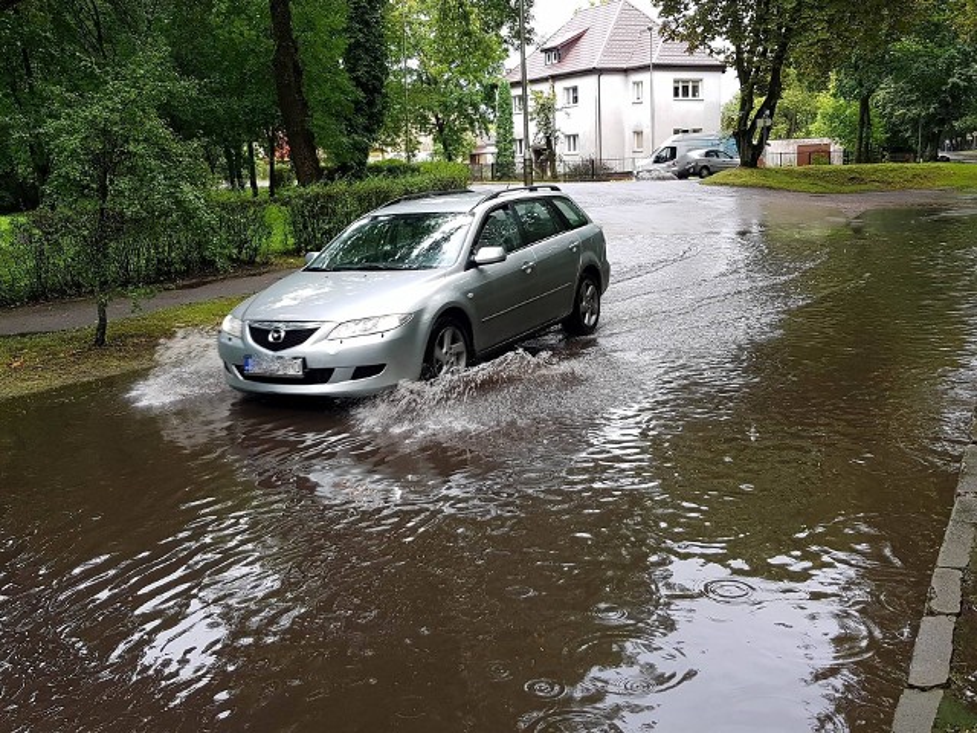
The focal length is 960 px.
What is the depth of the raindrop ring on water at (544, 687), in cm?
362.9
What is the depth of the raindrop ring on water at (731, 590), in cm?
438.7
